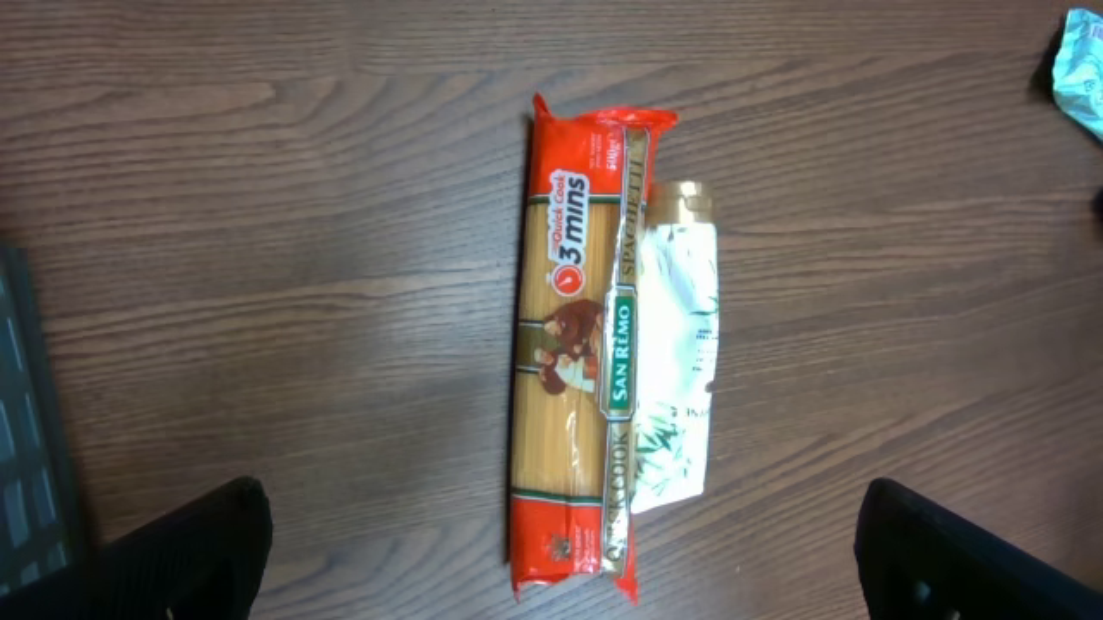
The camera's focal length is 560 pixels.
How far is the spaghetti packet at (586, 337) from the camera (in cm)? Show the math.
Actual span ≈ 28.4 cm
Endpoints: (568, 576), (605, 111)
Span in pixels = √((605 − 568)² + (576 − 111)²) = 466 px
Depth = focal length × actual span ÷ span in pixels = 560 × 28.4 ÷ 466 = 34.1 cm
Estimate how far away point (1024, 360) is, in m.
0.469
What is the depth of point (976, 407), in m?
0.457
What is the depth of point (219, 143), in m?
0.323
